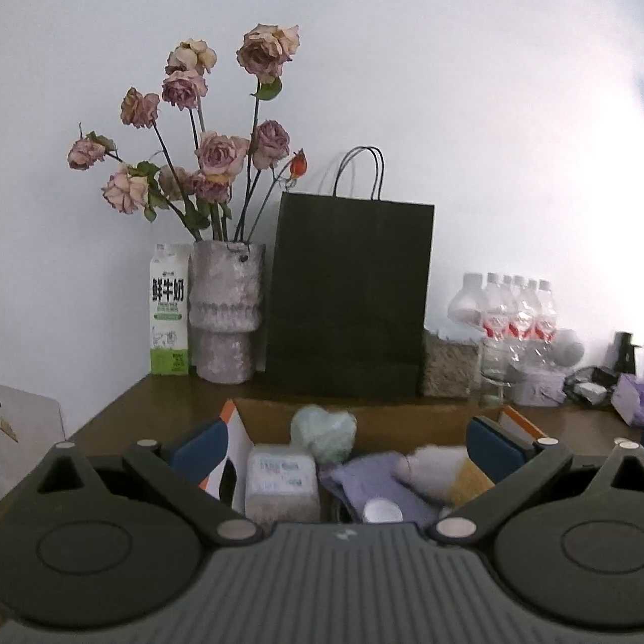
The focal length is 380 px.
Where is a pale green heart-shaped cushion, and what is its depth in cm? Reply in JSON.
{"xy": [324, 431], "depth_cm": 35.5}
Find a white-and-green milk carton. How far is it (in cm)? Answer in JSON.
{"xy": [169, 313], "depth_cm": 60.8}
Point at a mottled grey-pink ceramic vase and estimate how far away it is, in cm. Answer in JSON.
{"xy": [225, 313], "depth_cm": 59.1}
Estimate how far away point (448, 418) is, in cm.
42.6
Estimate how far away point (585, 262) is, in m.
0.72
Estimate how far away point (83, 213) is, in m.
0.65
